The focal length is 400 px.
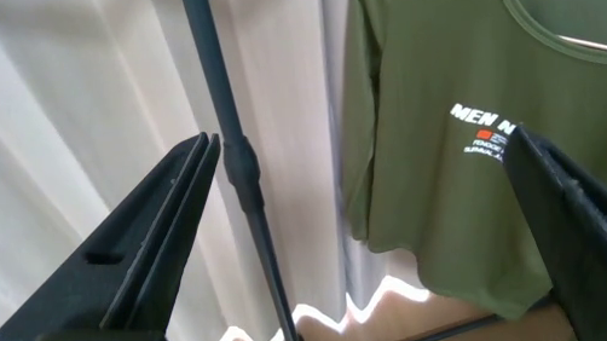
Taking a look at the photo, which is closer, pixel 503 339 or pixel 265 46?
pixel 265 46

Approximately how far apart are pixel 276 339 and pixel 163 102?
0.776m

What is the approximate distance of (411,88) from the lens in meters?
0.469

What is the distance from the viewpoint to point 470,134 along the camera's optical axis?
455 mm

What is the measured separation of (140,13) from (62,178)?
28.9 centimetres

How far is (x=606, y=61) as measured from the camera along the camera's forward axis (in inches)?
12.47

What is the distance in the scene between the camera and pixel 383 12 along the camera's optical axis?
1.425 ft

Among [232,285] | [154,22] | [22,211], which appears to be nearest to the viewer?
[154,22]

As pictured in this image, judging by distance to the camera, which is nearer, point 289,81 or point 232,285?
point 289,81

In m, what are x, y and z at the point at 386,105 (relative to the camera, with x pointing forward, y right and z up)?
(0.506, 0.107, 0.084)

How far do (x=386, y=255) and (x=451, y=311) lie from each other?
0.271 meters

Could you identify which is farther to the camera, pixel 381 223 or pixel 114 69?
pixel 381 223

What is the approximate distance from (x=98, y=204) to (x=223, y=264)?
29.8 cm

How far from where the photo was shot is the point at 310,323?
1105mm

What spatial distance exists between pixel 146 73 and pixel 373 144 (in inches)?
12.54

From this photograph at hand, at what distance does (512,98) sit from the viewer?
15.58 inches

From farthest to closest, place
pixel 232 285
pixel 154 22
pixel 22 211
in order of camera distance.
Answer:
pixel 232 285 → pixel 22 211 → pixel 154 22

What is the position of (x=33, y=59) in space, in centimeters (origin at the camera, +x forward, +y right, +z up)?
(47.4, -31.4, 12.9)

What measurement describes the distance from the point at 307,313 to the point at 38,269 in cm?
63.3

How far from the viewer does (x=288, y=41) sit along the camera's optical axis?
0.512m

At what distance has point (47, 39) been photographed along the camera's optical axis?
0.463m

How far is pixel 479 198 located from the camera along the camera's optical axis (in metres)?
0.504

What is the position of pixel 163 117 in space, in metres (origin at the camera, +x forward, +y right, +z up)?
(0.571, -0.198, 0.075)
